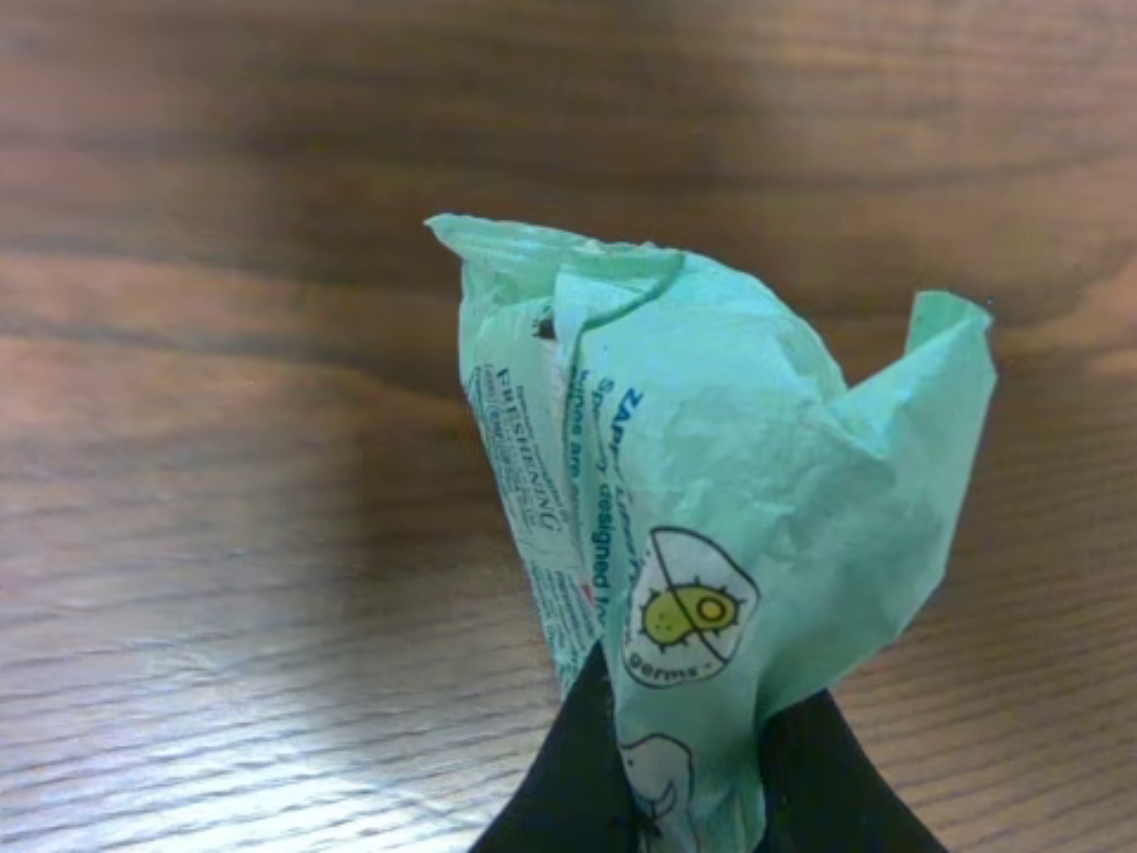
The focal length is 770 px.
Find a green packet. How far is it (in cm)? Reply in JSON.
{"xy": [735, 489], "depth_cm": 6.8}
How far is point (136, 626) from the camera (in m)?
0.12
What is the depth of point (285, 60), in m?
0.14
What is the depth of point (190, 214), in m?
0.13
